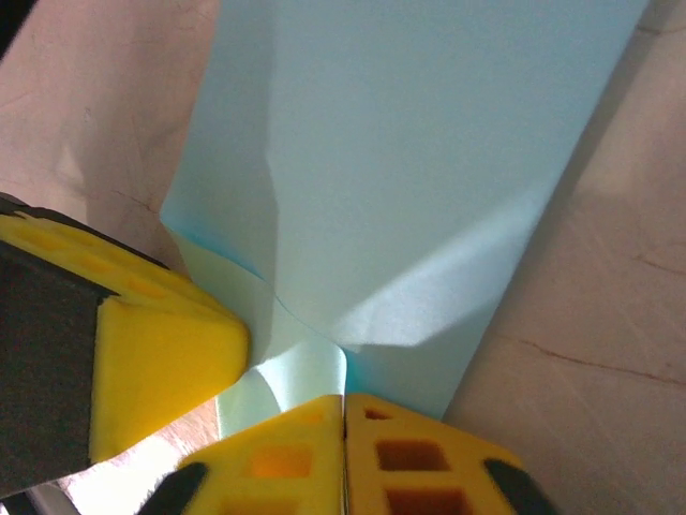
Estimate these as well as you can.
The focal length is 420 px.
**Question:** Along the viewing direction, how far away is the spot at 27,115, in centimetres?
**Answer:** 19.4

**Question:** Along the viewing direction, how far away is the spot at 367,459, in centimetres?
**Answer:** 6.4

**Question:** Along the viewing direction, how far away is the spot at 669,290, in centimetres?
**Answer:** 6.0

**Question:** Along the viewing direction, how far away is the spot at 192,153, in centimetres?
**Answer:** 12.3

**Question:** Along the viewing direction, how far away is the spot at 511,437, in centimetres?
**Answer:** 7.5

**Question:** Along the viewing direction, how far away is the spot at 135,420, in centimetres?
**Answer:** 8.8

